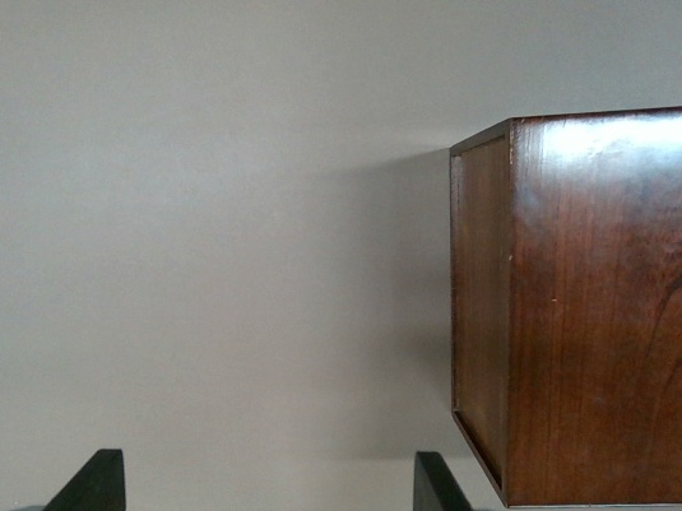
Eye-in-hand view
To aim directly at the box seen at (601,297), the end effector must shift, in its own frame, up.
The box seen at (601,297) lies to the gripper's right.
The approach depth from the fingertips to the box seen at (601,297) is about 25.3 cm.
